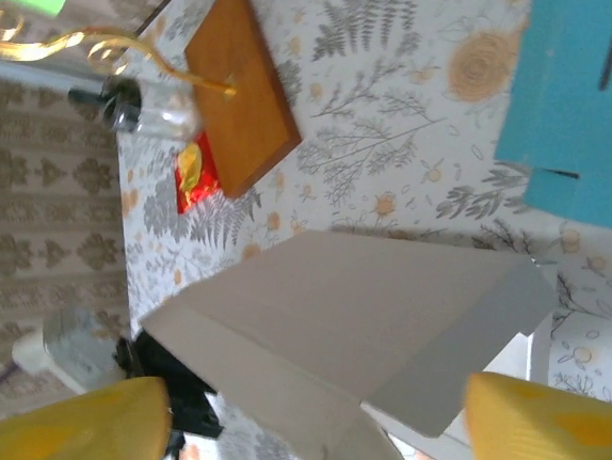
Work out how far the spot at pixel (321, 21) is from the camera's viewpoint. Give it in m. approximately 0.385 m
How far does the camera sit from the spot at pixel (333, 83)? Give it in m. approximately 0.377 m
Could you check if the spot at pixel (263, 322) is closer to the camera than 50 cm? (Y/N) Y
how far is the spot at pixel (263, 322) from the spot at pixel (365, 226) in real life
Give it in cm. approximately 16.3 cm
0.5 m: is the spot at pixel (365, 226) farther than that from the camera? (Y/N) N
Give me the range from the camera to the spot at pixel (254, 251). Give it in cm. approximately 46.1 cm
